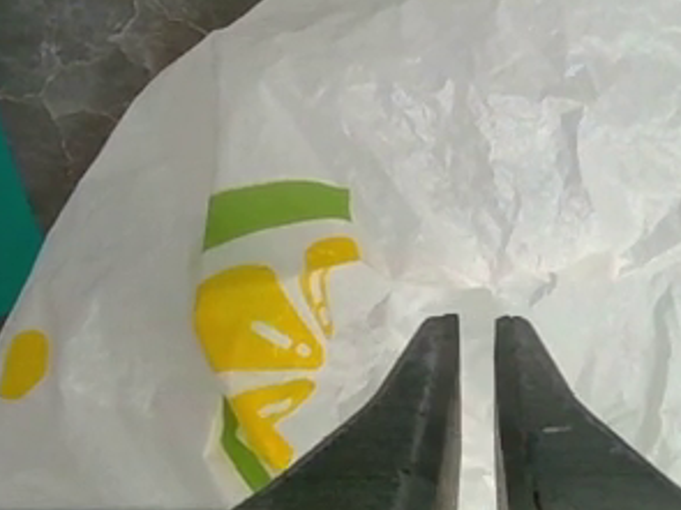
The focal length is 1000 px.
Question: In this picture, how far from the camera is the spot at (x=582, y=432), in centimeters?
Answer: 9.8

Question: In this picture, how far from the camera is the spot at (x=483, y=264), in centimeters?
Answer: 16.1

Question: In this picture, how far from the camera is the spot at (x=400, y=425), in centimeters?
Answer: 10.1

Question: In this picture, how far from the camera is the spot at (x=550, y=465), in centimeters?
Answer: 8.9

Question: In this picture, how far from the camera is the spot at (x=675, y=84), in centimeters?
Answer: 17.8

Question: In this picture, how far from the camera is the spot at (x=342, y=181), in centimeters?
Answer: 15.4

